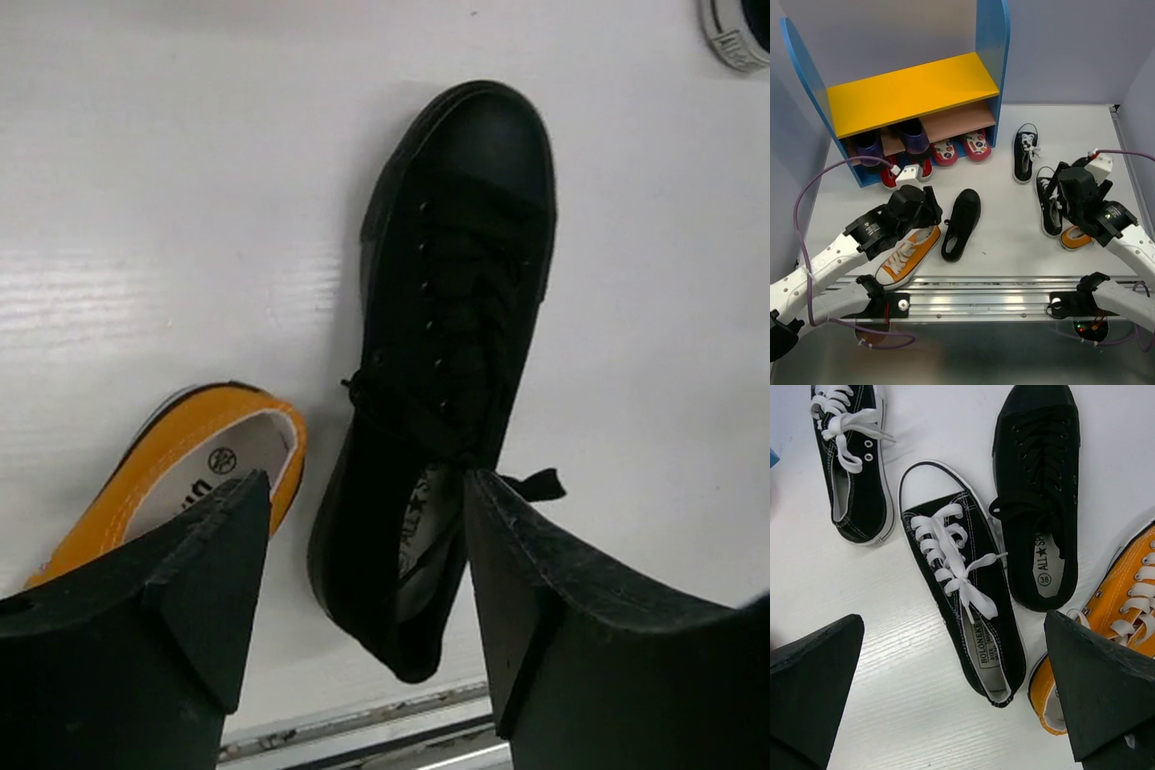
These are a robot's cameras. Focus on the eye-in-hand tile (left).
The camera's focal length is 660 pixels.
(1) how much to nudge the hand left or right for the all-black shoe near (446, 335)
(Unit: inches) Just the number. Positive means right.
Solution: 1.1
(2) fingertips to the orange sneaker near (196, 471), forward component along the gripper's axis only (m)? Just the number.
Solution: 0.065
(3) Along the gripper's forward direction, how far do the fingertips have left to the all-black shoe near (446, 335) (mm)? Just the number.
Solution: 107
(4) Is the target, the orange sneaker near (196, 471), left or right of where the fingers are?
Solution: left
